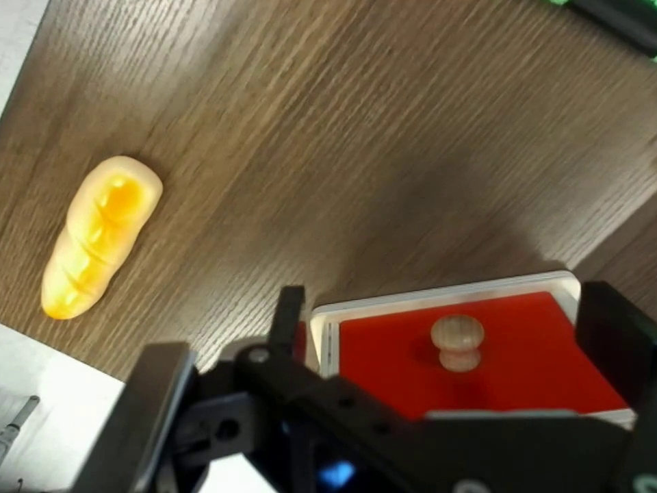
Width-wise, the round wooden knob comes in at 2.1cm.
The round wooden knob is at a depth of 22.9cm.
